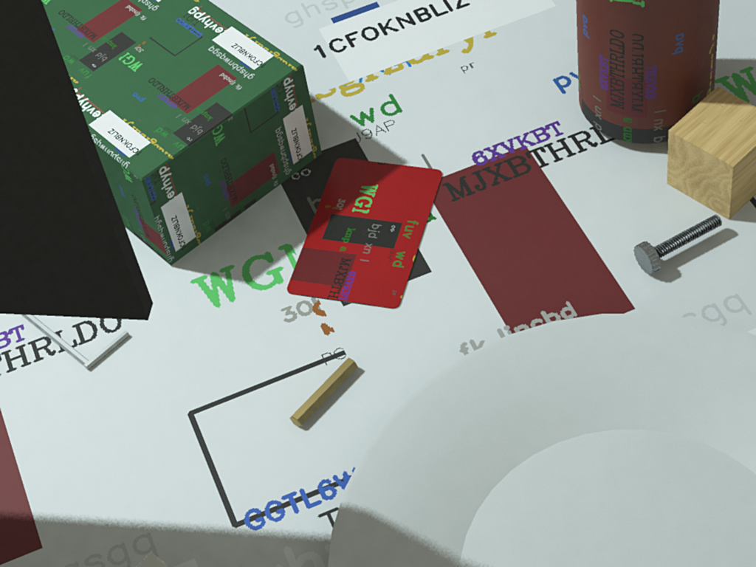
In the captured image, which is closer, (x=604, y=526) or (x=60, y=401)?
(x=604, y=526)

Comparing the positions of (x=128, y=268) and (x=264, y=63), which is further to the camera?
(x=264, y=63)

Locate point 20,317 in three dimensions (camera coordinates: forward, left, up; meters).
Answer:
(0.741, 0.167, -0.016)

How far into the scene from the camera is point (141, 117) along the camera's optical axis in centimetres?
72.8

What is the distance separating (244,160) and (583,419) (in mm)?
205

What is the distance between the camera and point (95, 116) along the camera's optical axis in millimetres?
732

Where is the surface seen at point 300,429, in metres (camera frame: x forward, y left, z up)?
(0.683, 0.033, -0.063)

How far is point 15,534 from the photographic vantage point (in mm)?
667

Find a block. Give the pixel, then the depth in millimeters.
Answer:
(715, 153), 706 millimeters

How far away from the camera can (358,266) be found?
735 mm

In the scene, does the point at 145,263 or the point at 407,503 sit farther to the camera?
the point at 145,263

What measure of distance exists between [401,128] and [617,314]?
0.168 meters

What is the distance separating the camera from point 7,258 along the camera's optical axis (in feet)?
1.860

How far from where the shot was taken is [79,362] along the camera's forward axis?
720 millimetres

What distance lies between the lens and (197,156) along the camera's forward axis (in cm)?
72.1

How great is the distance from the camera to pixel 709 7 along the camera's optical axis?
70.5cm

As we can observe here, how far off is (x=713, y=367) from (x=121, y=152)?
0.908 feet

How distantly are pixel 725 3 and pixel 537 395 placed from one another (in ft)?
0.880
